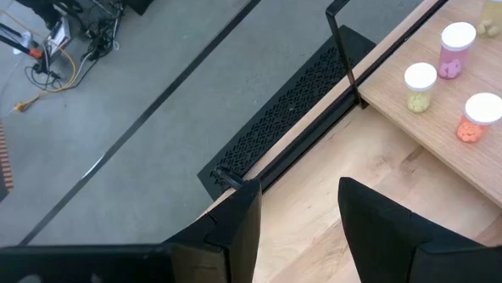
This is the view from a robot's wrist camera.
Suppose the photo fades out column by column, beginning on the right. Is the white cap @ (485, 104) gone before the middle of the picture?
yes

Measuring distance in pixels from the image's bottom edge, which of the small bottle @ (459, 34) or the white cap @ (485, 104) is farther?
the small bottle

